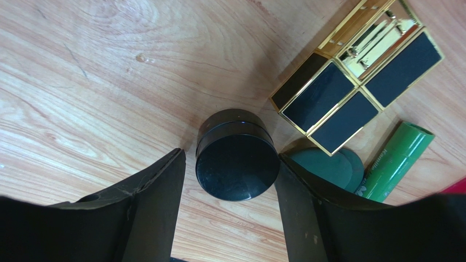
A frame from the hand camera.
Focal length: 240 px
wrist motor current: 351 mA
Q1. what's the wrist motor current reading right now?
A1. 351 mA

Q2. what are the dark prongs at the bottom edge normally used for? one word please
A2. gripping

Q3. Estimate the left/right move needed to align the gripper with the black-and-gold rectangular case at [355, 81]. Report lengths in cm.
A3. Best guess: 6.3 centimetres to the right.

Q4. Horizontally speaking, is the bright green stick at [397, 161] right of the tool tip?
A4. yes

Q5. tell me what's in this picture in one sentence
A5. a robot gripper is reaching toward a round black object on a light wood surface, with a black and gold case, a dark green round thing and a bright green stick nearby.

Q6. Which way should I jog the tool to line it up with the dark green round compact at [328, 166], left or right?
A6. Looks like right.

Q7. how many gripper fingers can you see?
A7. there are two gripper fingers.

